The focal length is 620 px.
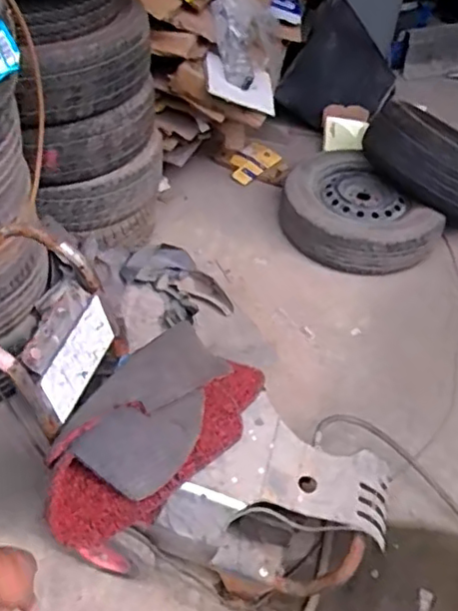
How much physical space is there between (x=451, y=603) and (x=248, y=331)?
0.957m

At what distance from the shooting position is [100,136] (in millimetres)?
1813

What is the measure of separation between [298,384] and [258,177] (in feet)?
3.179

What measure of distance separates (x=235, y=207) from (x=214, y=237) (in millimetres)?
203

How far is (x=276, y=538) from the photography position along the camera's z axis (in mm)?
1408

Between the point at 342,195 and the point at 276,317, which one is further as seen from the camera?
the point at 342,195

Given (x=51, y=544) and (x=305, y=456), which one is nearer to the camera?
(x=305, y=456)

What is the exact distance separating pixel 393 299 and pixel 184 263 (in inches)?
30.11

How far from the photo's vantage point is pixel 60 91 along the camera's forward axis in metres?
1.629

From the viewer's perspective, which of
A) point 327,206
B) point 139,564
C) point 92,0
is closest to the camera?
point 139,564

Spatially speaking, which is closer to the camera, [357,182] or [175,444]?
[175,444]

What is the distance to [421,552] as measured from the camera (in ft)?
5.352

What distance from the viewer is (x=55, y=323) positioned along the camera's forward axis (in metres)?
1.239

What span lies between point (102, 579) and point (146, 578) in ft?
0.359

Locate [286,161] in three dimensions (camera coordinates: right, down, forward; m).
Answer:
(0.255, -0.641, 2.752)

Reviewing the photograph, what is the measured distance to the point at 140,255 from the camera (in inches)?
78.02

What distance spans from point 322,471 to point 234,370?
30.5cm

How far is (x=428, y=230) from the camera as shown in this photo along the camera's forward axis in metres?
2.216

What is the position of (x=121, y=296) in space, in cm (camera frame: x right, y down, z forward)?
(-33.8, -3.0, 191.2)

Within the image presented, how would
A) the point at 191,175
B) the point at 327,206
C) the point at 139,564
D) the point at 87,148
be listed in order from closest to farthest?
1. the point at 139,564
2. the point at 87,148
3. the point at 327,206
4. the point at 191,175

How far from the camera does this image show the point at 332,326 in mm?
2142

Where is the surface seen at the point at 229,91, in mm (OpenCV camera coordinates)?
(-1, -737, 2120)

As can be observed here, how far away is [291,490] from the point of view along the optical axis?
135.1 cm
